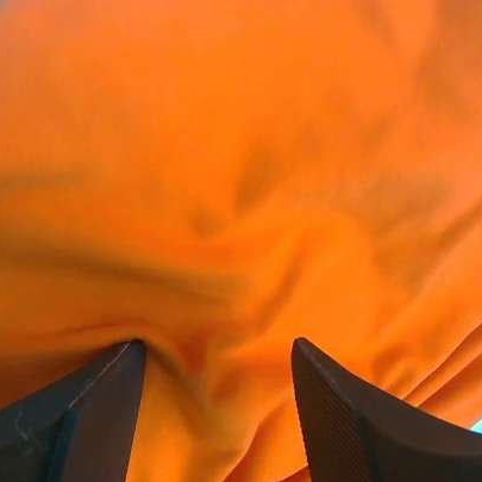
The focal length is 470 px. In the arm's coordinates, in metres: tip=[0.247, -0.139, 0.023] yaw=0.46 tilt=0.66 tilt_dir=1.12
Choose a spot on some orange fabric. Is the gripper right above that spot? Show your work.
Orange fabric: pixel (217, 181)
Going straight down, the gripper lands at: (195, 329)
Error right in the picture ≈ 0.007 m
Error up in the picture ≈ 0.050 m
Picture right, in the arm's axes = (cos(yaw), sin(yaw)) = (cos(0.46), sin(0.46)) = (0.896, 0.444)
Picture up, in the arm's axes = (-sin(yaw), cos(yaw)) = (-0.444, 0.896)
Move = error right · picture right + error up · picture up = 0.007 · (0.896, 0.444) + 0.050 · (-0.444, 0.896) = (-0.016, 0.048) m
New position = tip + move = (0.247, -0.139) + (-0.016, 0.048) = (0.231, -0.091) m
Distance to move = √((-0.016)² + 0.048²) = 0.051 m
Lined up (within 0.02 m)? 0.051 ≥ 0.02, so no
